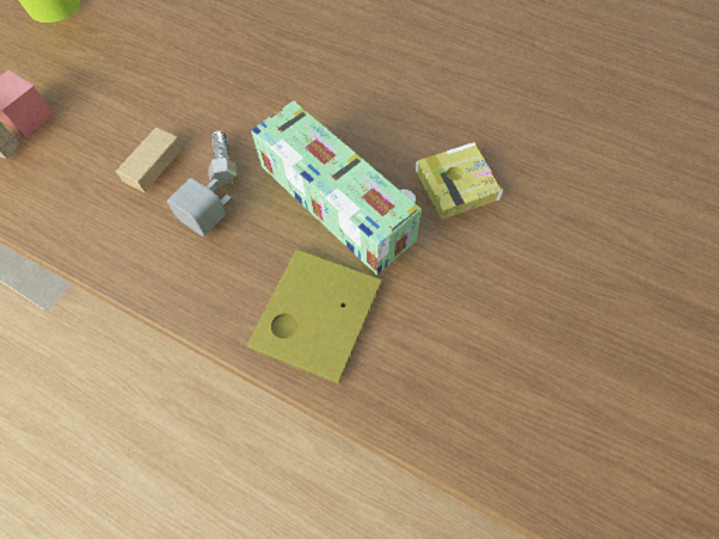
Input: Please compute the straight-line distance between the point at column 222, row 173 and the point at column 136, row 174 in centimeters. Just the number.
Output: 8.8
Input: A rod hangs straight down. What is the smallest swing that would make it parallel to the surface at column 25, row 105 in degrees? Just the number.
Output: 0
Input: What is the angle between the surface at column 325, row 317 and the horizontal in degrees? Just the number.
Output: 0
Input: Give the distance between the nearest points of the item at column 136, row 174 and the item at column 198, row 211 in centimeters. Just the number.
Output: 5.0
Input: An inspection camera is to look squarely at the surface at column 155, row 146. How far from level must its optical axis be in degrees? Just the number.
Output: 89
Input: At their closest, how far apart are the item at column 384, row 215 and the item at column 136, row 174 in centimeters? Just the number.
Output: 9.2
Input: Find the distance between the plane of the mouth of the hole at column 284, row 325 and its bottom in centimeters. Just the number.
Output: 0.7
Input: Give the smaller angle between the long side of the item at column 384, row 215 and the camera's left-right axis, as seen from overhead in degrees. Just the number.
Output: 47
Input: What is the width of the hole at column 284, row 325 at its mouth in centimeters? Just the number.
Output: 2.4
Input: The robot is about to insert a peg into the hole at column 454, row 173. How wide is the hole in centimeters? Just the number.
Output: 1.7
